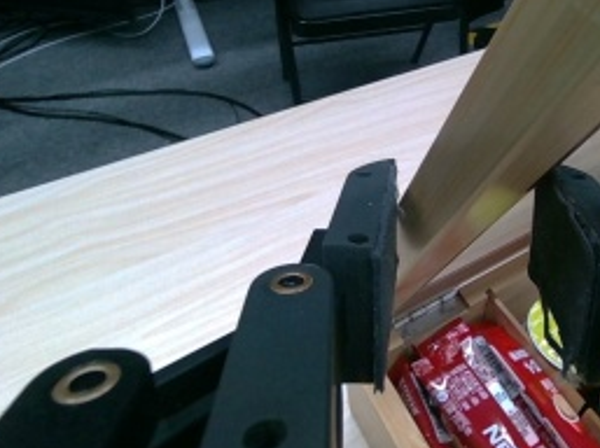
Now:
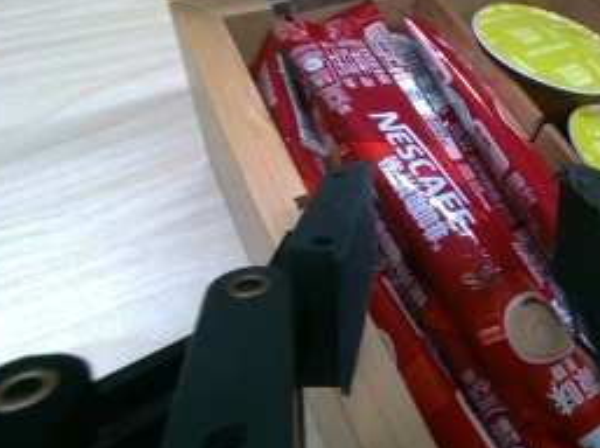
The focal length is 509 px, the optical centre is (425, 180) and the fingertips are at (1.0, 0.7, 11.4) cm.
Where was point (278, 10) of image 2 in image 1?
[406, 341]
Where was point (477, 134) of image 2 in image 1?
[546, 428]
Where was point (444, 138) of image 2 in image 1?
[523, 429]
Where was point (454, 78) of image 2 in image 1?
[525, 386]
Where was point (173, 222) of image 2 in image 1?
out of view
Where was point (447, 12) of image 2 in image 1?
[509, 319]
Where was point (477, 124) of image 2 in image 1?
[545, 421]
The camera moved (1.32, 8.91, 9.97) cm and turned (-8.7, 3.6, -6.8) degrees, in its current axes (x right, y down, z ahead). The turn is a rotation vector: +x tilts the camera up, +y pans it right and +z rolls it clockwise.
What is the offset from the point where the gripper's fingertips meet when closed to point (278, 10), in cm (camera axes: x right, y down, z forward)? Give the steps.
Match in image 1: (406, 341)
Lens distortion: small
With the camera's turn undone = (406, 341) rotated by (8.7, -3.6, 6.8) degrees = (361, 255)
Shift in y = 255 - 10 = 245 px
Pixels from centre = 255 - 180 = 75 px
Depth = (focal length * move down - pixels from centre * move ahead) / shift = (509 * 8.91 - 75 * 9.97) / 245 = (4535.19 - 747.75) / 245 = 3787.44 / 245 = 15.5 cm
Right of the camera = (x - centre x) * depth / focal length = (278 - 425) * 15.5 / 509 = -4.5 cm
Down from the camera = (y - centre y) * depth / focal length = (10 - 180) * 15.5 / 509 = -5.2 cm
From the fingertips = (right, down, depth) - fingertips = (-4.5, -5.2, 15.5) - (1.0, 0.7, 11.4) = (-5.5, -5.9, 4.1) cm
Is that point where the fingertips would close? no
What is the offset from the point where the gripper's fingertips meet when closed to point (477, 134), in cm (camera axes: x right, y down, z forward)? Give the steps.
Match in image 1: (546, 428)
Lens distortion: small
With the camera's turn undone = (546, 428) rotated by (8.7, -3.6, 6.8) degrees = (483, 346)
Shift in y = 346 - 134 = 212 px
Pixels from centre = 346 - 180 = 166 px
Depth = (focal length * move down - pixels from centre * move ahead) / shift = (509 * 8.91 - 166 * 9.97) / 212 = (4535.19 - 1655.02) / 212 = 2880.17 / 212 = 13.6 cm
Right of the camera = (x - centre x) * depth / focal length = (477 - 425) * 13.6 / 509 = 1.4 cm
Down from the camera = (y - centre y) * depth / focal length = (134 - 180) * 13.6 / 509 = -1.2 cm
From the fingertips = (right, down, depth) - fingertips = (1.4, -1.2, 13.6) - (1.0, 0.7, 11.4) = (0.4, -1.9, 2.2) cm
Is that point where the fingertips would close? no
